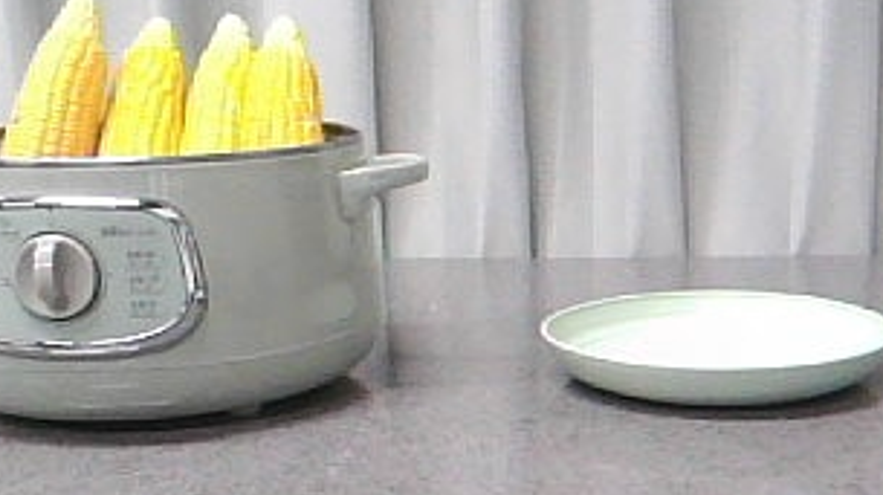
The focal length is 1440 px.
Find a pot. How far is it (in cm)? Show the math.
Location: (134, 288)
Opposite edges: (140, 159), (142, 417)
Span in the image = sqrt((142 - 140)^2 + (417 - 159)^2) = 258 px
Real span ≈ 12.3 cm
Distance from the camera = focal length * real span / span in the image = 1440 * 12.3 / 258 = 68.7 cm
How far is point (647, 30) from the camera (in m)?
1.134
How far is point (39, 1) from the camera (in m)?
1.154
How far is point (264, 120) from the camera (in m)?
0.794
